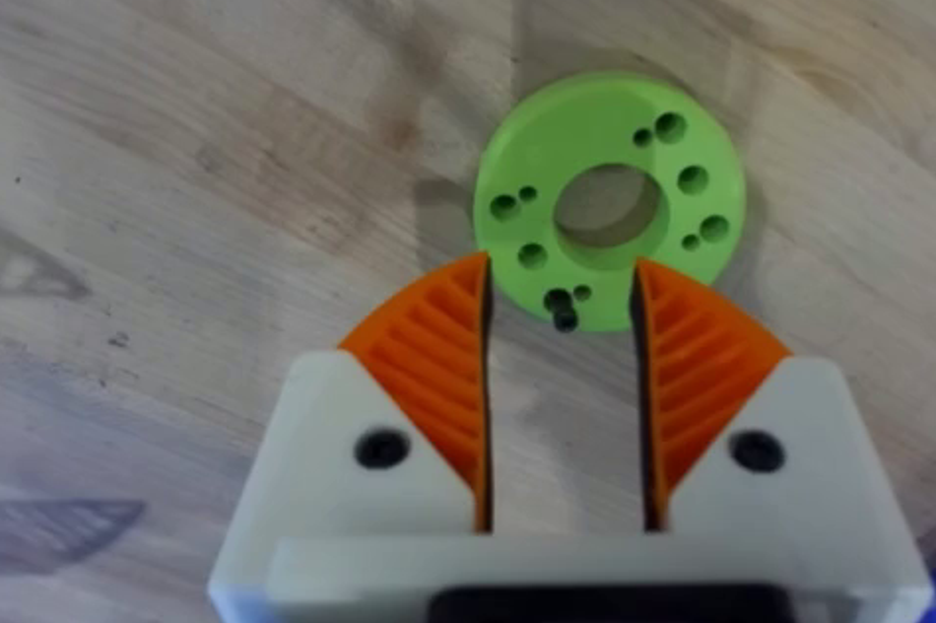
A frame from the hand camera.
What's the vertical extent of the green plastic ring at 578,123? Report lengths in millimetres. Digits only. 21
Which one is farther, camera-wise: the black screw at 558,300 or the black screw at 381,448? black screw at 558,300
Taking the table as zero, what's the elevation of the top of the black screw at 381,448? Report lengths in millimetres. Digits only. 165
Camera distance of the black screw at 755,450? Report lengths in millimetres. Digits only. 94
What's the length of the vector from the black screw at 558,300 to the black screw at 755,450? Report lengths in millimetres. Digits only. 159
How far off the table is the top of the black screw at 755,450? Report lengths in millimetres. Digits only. 170
